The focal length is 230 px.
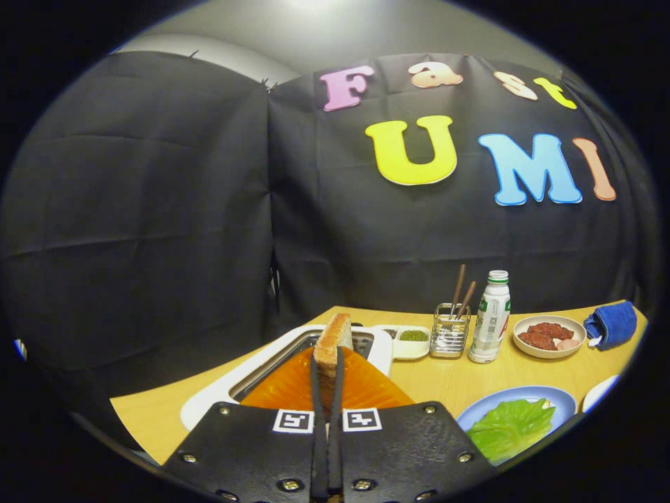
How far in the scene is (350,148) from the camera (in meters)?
0.839

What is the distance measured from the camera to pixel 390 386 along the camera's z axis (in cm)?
8.7

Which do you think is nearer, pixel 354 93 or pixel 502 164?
pixel 502 164

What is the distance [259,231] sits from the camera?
3.071 feet

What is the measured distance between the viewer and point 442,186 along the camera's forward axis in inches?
27.23

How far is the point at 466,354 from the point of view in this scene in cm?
38.8

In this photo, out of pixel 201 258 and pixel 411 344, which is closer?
pixel 411 344

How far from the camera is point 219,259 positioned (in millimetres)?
769

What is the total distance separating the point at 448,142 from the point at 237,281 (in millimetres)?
999

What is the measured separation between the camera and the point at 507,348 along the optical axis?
35.7 cm

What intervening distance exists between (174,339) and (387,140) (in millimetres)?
1133

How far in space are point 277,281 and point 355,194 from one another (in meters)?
0.555

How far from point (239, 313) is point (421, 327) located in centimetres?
66.8

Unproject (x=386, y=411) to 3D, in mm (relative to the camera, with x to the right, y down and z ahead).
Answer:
(20, 67, 63)

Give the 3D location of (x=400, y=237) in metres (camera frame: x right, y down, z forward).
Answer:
(0.225, -0.054, 0.758)

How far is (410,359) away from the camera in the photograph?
0.405 meters

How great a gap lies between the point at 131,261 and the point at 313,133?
0.931m

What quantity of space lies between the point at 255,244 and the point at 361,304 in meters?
0.513

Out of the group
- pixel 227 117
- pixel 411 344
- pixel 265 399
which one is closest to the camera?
pixel 265 399

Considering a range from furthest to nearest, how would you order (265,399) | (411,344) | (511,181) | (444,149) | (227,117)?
1. (227,117)
2. (444,149)
3. (511,181)
4. (411,344)
5. (265,399)

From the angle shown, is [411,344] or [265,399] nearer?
[265,399]

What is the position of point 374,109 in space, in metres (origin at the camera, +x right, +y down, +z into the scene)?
(0.174, -0.700, 0.791)

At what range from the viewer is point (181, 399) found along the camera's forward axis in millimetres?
258
